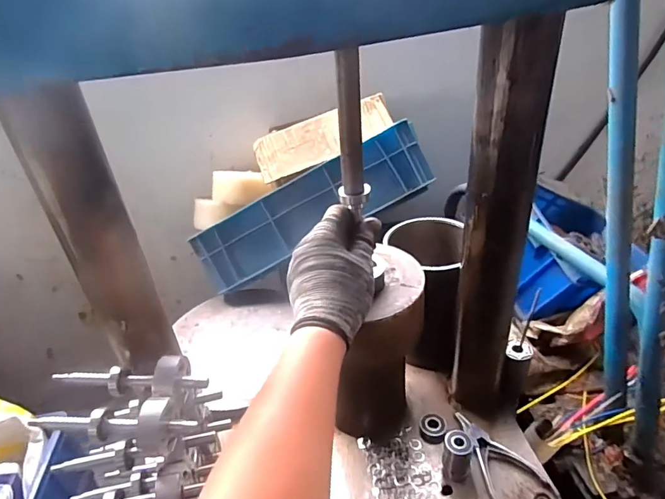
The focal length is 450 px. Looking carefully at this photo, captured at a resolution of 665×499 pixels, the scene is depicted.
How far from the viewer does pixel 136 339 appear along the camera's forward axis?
1.567 ft

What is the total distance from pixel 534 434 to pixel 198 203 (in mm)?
720

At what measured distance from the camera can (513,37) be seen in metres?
0.37

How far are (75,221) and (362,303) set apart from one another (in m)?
0.27

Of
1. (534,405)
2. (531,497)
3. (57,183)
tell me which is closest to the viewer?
(57,183)

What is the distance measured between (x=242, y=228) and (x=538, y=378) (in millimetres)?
553

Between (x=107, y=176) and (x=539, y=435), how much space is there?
0.64 meters

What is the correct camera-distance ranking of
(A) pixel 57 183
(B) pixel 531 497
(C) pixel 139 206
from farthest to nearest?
1. (C) pixel 139 206
2. (B) pixel 531 497
3. (A) pixel 57 183

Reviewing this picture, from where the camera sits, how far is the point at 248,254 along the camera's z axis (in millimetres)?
793

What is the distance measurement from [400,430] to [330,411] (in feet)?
0.92

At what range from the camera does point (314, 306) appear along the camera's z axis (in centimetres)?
41.1

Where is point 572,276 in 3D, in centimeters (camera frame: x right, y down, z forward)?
(39.8, 4.5, 76.8)

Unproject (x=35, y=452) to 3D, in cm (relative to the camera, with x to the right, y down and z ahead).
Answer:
(-53.4, 36.3, 78.9)

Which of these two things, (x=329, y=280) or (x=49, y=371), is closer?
(x=329, y=280)

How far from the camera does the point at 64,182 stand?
378mm

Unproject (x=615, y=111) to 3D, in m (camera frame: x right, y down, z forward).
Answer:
(0.305, -0.148, 0.503)

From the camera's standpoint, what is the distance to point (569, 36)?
3.118ft

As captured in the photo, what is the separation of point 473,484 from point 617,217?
1.154 feet

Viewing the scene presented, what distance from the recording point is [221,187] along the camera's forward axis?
36.35 inches

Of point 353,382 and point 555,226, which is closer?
point 353,382

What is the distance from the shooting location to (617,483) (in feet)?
1.98

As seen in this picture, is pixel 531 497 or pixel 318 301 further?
pixel 531 497

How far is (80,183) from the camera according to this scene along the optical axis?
38.5 centimetres
